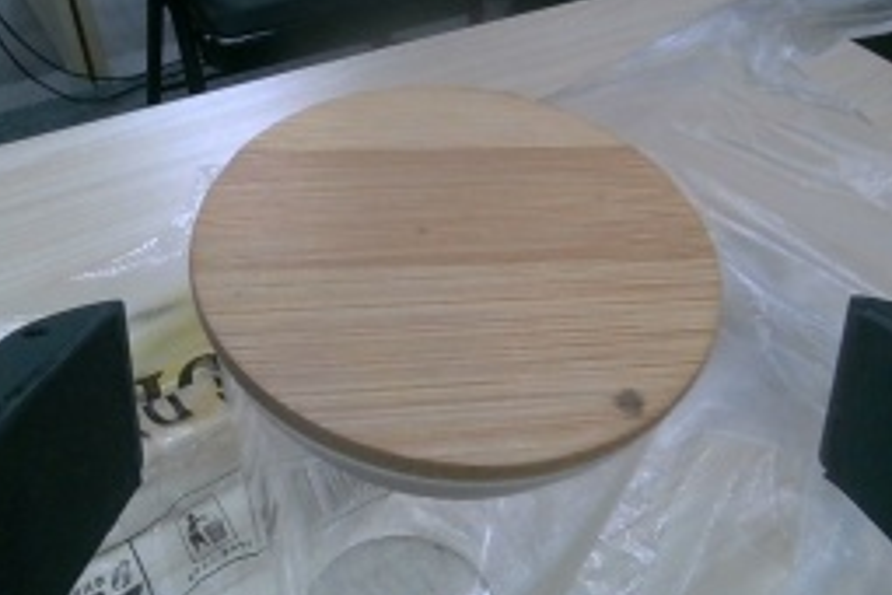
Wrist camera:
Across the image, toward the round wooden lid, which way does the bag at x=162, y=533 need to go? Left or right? right
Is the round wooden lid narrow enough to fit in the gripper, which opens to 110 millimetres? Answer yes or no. yes
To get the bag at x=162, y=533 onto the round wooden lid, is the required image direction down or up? up
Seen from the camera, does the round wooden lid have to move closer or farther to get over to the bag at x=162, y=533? farther
